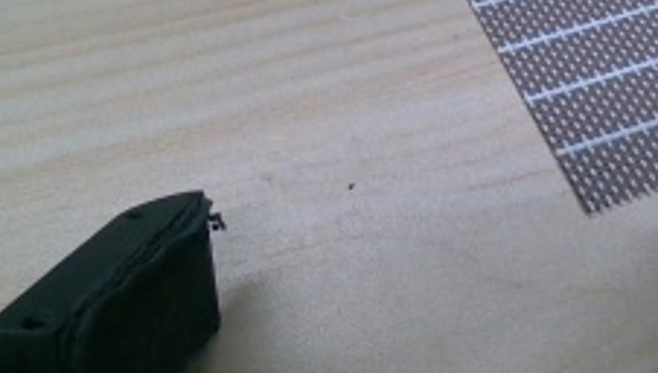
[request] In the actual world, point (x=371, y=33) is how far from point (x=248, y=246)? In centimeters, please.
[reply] ~5.0 cm
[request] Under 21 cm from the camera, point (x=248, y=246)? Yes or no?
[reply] yes
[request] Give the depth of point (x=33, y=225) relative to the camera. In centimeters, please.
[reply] The camera is 11.6 cm from point (x=33, y=225).
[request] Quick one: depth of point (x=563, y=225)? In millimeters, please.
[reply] Point (x=563, y=225) sits about 103 mm away.
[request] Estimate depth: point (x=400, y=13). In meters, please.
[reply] 0.130 m or so.
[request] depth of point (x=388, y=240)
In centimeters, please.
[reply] Approximately 10.6 cm.
